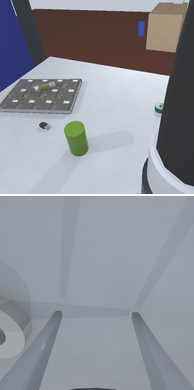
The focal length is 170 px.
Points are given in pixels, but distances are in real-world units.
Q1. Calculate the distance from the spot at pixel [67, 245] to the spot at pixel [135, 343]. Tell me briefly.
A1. approx 12.7cm

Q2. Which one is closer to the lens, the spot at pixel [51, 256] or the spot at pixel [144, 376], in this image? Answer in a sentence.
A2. The closer one is the spot at pixel [51, 256].

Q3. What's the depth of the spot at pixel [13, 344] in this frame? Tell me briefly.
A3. Estimated at 17.1cm.

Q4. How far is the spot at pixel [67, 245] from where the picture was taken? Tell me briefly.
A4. 13.7cm or so.

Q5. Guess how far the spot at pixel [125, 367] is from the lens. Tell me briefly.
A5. Looks like 20.5cm.

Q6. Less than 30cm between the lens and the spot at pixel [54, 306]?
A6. Yes

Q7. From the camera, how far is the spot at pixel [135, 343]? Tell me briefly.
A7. Roughly 18.5cm from the viewpoint.

